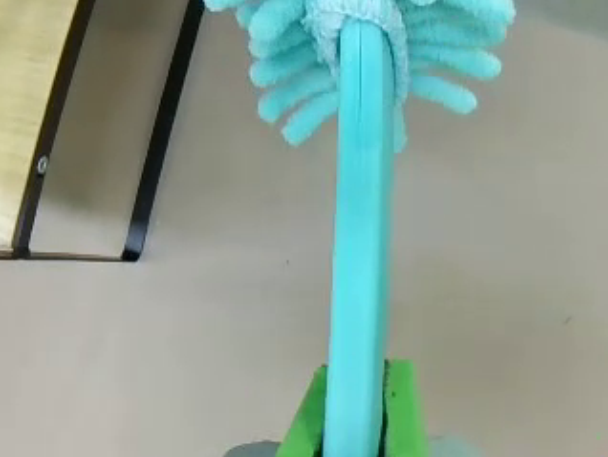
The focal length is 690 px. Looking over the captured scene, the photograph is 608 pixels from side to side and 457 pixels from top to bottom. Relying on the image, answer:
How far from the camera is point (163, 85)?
0.42 meters

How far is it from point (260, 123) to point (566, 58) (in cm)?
19.8

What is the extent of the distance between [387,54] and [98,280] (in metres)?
0.33

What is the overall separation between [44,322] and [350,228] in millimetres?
350

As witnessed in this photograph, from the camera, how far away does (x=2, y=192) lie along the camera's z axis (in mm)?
258

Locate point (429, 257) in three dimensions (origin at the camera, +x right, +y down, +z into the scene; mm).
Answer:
(75, 17, 410)

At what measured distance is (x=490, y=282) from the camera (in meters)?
0.41

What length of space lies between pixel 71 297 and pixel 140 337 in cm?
5.2

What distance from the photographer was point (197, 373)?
41.5 cm

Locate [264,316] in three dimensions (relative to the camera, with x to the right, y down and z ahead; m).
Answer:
(-0.024, 0.053, 0.414)

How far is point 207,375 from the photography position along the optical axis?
415 mm

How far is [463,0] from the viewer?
0.475ft

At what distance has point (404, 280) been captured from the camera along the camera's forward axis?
41.0cm

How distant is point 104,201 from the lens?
0.42 metres

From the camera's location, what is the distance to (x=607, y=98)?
0.41 metres

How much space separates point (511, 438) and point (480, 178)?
0.16 m

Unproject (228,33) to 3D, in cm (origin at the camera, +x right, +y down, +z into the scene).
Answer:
(-4.8, -12.2, 42.0)

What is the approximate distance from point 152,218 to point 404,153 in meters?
0.16
